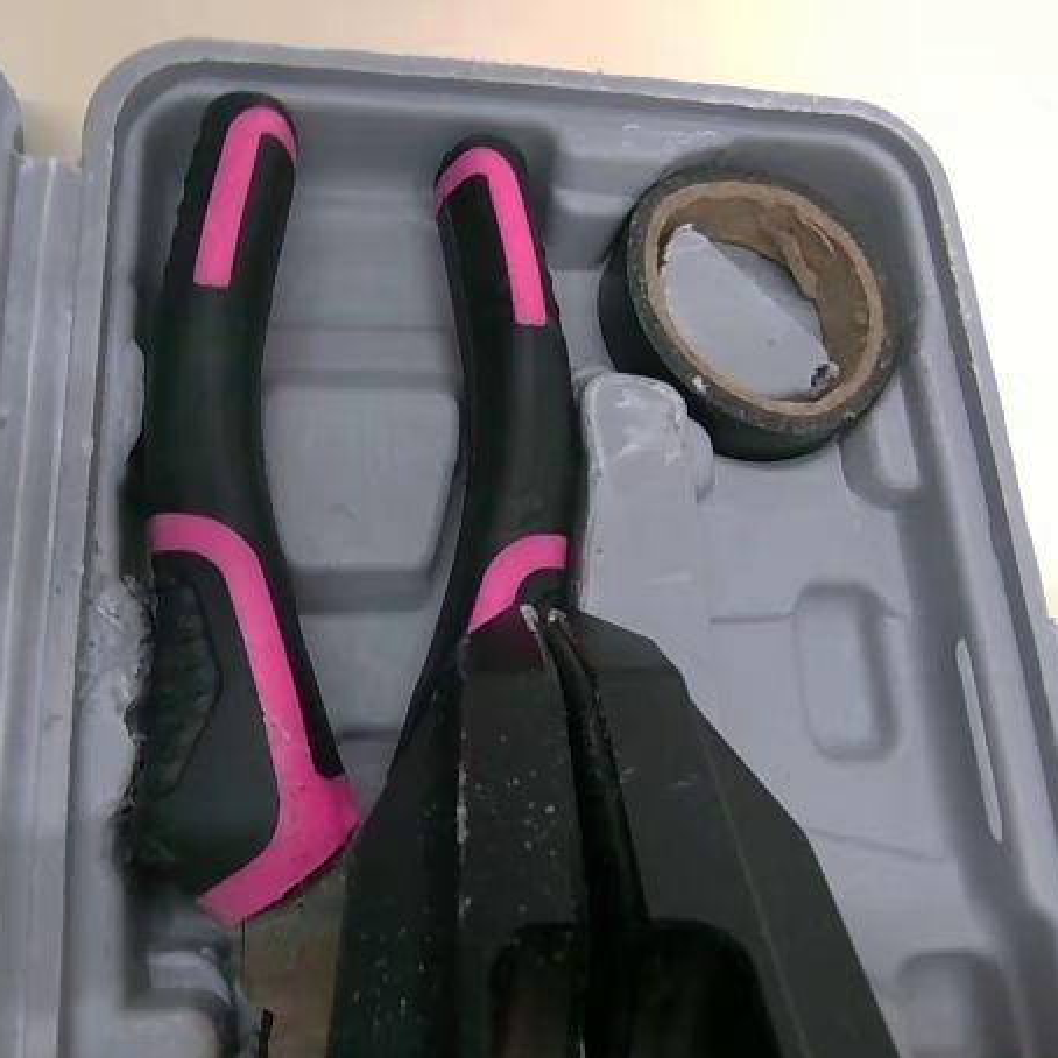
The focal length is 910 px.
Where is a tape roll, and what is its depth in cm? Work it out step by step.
Pixel: (753, 311)
Endpoints: (631, 213), (865, 409)
Size in the image = sqrt((865 - 631)**2 + (409 - 213)**2) = 305 px
Physical size ~ 4.2 cm
Distance = focal length * physical size / size in the image = 910 * 4.2 / 305 = 12.5 cm
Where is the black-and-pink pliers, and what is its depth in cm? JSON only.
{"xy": [229, 676], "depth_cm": 9.5}
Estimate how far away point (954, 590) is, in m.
0.120
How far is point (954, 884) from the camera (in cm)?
11.2
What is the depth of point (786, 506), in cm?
12.3
